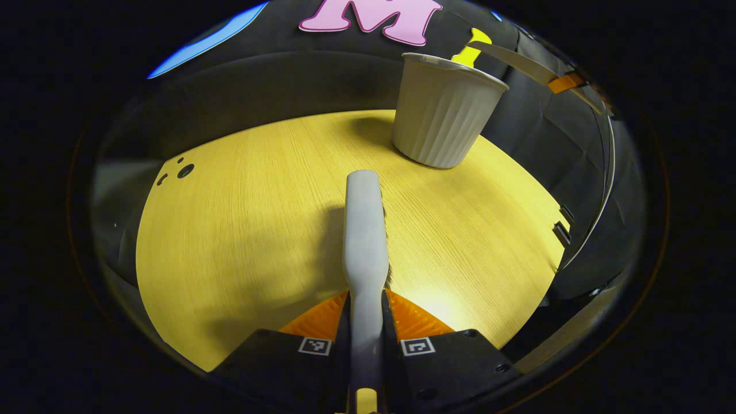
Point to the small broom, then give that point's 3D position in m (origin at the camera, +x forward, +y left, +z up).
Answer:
(364, 230), at (0.132, 0.002, -0.016)

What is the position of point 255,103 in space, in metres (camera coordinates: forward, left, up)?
(0.283, 0.250, 0.272)

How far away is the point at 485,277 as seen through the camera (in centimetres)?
19.5

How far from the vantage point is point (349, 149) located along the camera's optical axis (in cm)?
32.5

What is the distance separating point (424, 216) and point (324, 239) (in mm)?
138

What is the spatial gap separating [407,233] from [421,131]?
189 mm

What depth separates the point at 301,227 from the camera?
212mm

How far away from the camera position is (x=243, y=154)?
0.29 m

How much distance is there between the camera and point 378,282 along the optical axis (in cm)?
11.2

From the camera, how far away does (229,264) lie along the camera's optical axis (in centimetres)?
16.4

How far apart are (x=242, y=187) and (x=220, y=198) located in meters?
0.04

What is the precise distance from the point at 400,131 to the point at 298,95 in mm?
262

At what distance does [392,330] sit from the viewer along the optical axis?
3.19 inches

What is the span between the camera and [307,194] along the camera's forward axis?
247mm

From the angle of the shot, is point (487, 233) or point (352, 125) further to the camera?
point (352, 125)

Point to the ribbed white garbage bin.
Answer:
(443, 114)

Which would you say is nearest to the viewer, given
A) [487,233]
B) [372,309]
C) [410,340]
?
[410,340]

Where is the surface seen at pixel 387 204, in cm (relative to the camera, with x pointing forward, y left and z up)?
(25.2, -2.7, 1.0)

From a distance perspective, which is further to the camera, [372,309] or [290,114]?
[290,114]
